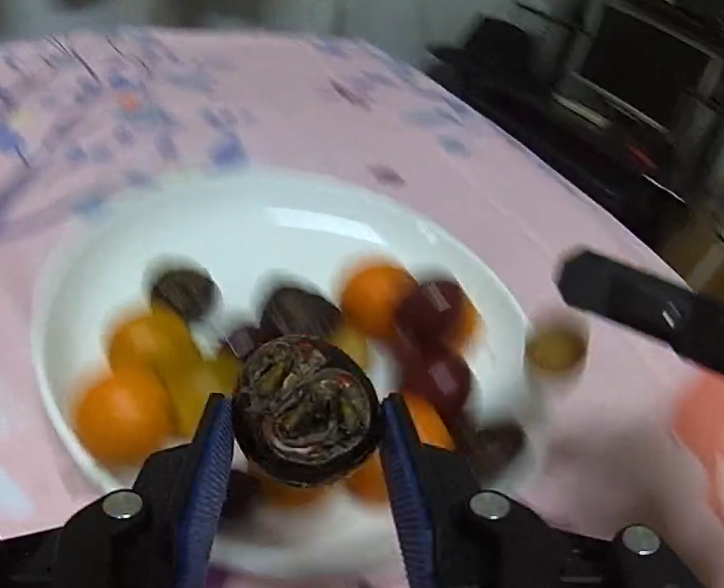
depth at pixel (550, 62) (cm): 147.9
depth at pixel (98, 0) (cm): 83.4
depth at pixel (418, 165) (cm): 47.1
